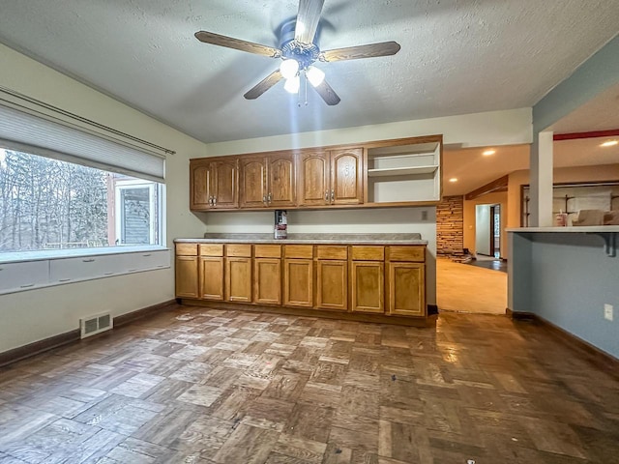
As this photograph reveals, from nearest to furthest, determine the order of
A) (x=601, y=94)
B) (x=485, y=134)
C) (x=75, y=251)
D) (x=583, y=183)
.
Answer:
(x=601, y=94) < (x=75, y=251) < (x=485, y=134) < (x=583, y=183)

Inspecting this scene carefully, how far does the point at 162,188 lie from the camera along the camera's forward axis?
353cm

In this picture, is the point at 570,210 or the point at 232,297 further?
the point at 570,210

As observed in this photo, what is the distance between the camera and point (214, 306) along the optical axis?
3.64 metres

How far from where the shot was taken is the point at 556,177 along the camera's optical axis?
17.6 ft

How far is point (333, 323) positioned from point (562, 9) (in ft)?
10.2

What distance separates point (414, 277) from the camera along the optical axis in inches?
113

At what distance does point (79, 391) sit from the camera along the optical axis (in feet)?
5.62

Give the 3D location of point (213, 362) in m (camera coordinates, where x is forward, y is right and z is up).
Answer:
(2.10, -0.77, -1.04)

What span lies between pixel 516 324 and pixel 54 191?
16.4 ft

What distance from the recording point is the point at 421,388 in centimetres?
175

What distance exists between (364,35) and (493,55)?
1079mm

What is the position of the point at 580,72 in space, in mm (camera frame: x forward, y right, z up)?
(2234, 2308, 1353)

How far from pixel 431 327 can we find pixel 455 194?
8.20 meters

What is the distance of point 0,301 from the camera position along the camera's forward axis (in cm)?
203

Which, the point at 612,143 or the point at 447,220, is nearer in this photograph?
the point at 612,143

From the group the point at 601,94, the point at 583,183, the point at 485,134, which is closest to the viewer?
the point at 601,94

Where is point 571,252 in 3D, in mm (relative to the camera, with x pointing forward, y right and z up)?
(2521, 2512, -200)

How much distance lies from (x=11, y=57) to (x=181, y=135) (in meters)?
1.77

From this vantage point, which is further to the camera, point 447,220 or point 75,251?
point 447,220

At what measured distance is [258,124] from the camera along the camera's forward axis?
11.3ft

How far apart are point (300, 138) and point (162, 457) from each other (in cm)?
357

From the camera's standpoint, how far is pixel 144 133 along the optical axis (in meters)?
3.18
